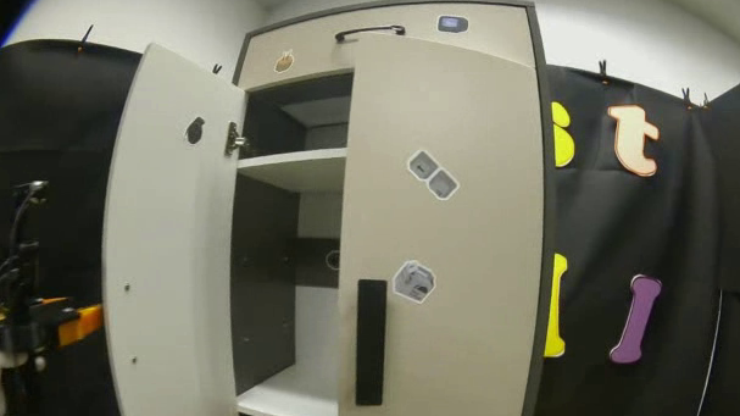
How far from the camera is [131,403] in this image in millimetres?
321

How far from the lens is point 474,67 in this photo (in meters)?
0.482

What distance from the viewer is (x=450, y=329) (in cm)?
40.3

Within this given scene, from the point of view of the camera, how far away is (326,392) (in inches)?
24.19

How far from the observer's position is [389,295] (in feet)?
1.331

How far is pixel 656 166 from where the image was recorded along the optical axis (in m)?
0.889

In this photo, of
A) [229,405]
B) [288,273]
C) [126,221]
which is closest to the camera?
[126,221]

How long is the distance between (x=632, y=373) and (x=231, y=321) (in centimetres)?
107.9

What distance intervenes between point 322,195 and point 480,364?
1.817 feet

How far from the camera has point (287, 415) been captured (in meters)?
0.500

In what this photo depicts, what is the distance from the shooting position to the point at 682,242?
81.6 centimetres

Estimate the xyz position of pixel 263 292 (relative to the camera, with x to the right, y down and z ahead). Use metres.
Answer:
(-0.206, 0.174, 0.679)

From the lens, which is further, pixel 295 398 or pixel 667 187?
pixel 667 187

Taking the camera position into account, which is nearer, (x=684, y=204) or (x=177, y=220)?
(x=177, y=220)

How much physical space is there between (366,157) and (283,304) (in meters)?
0.453

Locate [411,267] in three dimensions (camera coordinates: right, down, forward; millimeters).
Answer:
(47, 77, 416)

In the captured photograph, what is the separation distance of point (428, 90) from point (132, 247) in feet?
1.416

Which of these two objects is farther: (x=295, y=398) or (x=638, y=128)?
(x=638, y=128)

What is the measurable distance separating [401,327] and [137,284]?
33.7 centimetres

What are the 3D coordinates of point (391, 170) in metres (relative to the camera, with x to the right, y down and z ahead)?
(0.025, -0.053, 0.440)

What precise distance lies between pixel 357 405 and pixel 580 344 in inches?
31.15

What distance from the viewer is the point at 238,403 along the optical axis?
0.535m

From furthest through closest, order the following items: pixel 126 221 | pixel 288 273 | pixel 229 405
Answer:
pixel 288 273
pixel 229 405
pixel 126 221
